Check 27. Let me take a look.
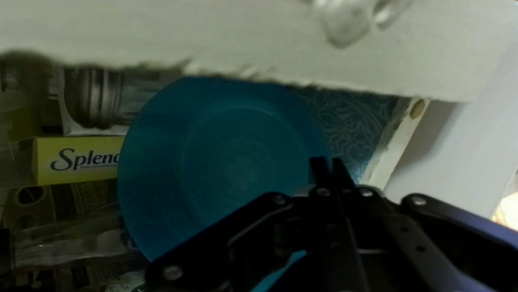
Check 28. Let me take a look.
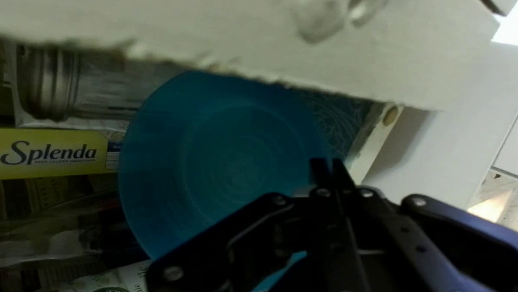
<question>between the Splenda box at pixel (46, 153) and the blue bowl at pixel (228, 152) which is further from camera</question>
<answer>Measured from the camera, the farther of the Splenda box at pixel (46, 153) and the blue bowl at pixel (228, 152) is the Splenda box.</answer>
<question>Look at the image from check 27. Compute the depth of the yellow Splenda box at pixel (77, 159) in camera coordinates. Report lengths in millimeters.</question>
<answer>The yellow Splenda box at pixel (77, 159) appears at a camera distance of 301 millimeters.</answer>
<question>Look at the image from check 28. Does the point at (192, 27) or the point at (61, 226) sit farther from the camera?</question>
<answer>In terms of distance to the camera, between the point at (192, 27) and the point at (61, 226) the larger belongs to the point at (61, 226).</answer>
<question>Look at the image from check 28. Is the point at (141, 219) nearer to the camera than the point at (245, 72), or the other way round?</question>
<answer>The point at (245, 72) and the point at (141, 219) differ in depth, and the closer of them is the point at (245, 72).</answer>
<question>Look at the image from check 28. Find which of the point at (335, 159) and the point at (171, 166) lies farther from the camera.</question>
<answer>Comparing the point at (171, 166) and the point at (335, 159), the more distant object is the point at (171, 166).</answer>
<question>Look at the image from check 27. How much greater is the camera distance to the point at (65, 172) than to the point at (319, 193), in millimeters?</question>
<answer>Subtracting the depth of the point at (319, 193) from that of the point at (65, 172) gives 174 millimeters.</answer>
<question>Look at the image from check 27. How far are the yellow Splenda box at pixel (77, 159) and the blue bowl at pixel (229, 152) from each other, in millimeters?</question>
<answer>The straight-line distance between the yellow Splenda box at pixel (77, 159) and the blue bowl at pixel (229, 152) is 180 millimeters.</answer>
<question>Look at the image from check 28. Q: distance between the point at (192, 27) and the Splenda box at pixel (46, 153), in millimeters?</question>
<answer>The straight-line distance between the point at (192, 27) and the Splenda box at pixel (46, 153) is 284 millimeters.</answer>
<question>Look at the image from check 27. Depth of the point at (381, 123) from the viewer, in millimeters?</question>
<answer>Relative to the camera, the point at (381, 123) sits at a depth of 177 millimeters.</answer>
